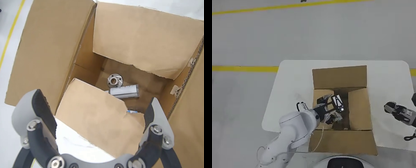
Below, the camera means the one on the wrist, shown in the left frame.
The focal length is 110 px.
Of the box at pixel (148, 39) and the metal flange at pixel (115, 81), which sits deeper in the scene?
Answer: Between the box at pixel (148, 39) and the metal flange at pixel (115, 81), the one lying at greater depth is the metal flange.
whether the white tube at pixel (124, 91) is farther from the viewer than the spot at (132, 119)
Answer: yep
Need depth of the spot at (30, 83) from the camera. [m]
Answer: The spot at (30, 83) has a depth from the camera of 0.253m.
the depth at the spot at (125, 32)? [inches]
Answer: Along the camera's viewing axis, the spot at (125, 32) is 10.0in out.
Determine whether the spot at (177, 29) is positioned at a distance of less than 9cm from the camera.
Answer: nope
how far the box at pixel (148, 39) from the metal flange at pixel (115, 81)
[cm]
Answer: The distance separating the box at pixel (148, 39) and the metal flange at pixel (115, 81) is roughly 17.9cm.
